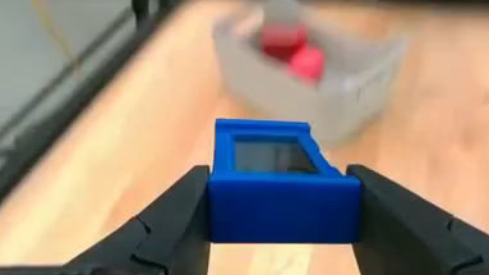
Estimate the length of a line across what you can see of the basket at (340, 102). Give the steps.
Real span ≈ 21.5 cm
Edge pixels: (214, 25), (388, 100)
Span in the image = √((388 - 214)² + (100 - 25)²) = 189 px
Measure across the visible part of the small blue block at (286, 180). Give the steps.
Real span ≈ 3.4 cm
Edge pixels: (208, 180), (358, 180)
Span in the image = 358 - 208 = 150 px
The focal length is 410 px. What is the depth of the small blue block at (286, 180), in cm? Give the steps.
Distance = focal length × real span / span in the image = 410 × 3.4 / 150 = 9.3 cm
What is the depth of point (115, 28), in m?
2.543
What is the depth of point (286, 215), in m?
0.095
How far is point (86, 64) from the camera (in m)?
2.242
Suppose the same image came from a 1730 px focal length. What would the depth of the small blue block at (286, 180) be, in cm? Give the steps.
Distance = focal length × real span / span in the image = 1730 × 3.4 / 150 = 39.2 cm
